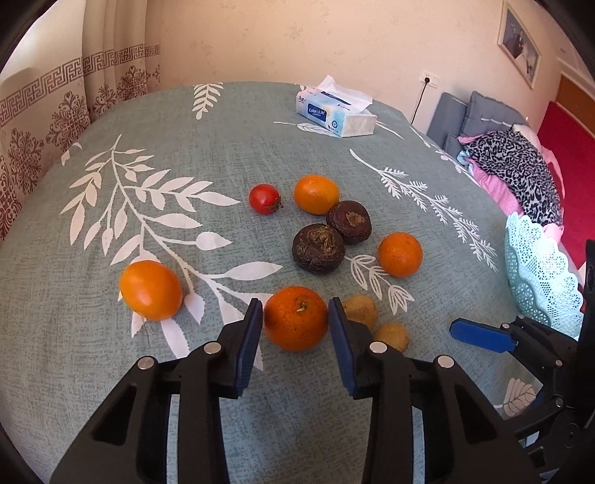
From the viewpoint of this photo, the spot at pixel <464, 226> is 25.5 cm away.
The distance between the lens and the red tomato at <264, 199> is 19.3 cm.
Measured from the camera, the farther of the spot at pixel <134, 200> and the spot at pixel <309, 146> is the spot at pixel <309, 146>.
The spot at pixel <220, 111> has a depth from the camera of 34.4 cm.
